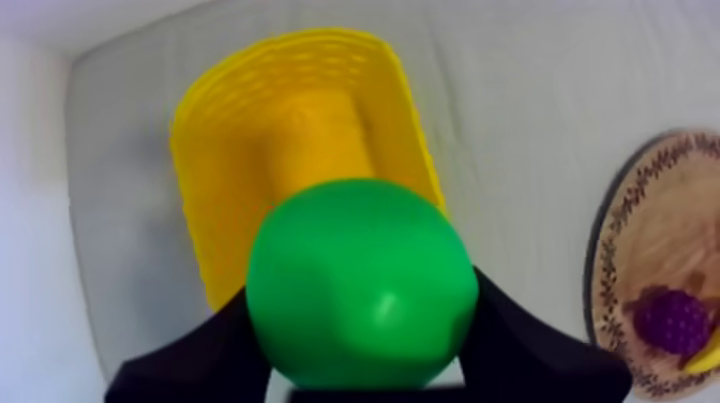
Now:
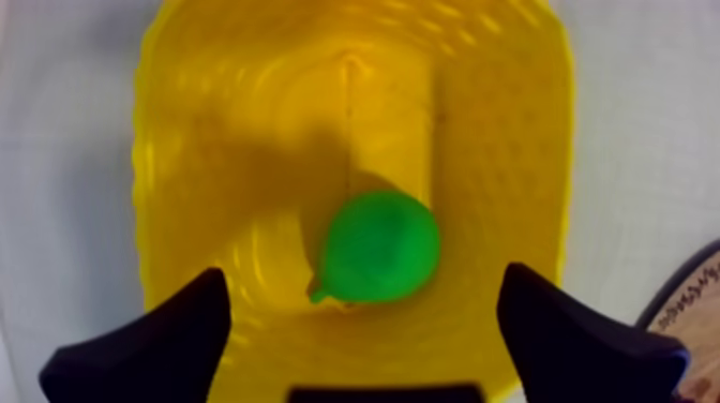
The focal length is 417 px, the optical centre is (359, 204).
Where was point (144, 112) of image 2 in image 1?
[180, 168]
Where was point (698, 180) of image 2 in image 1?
[599, 98]
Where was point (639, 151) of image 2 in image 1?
[531, 95]
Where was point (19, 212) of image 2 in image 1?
[108, 277]
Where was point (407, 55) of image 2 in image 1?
[331, 95]
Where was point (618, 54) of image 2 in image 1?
[488, 32]
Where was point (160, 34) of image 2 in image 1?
[177, 127]
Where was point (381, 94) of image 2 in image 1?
[324, 125]
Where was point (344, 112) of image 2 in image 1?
[304, 144]
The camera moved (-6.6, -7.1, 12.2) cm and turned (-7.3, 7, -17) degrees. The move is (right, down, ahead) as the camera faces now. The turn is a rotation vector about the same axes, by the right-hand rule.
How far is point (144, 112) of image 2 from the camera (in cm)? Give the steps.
In image 1: (180, 168)
Lens distortion: too large to triangulate
Depth by eye ~ 15.1 cm
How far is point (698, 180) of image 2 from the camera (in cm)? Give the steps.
In image 1: (599, 98)
Lens distortion: too large to triangulate
Depth by eye ~ 28.7 cm
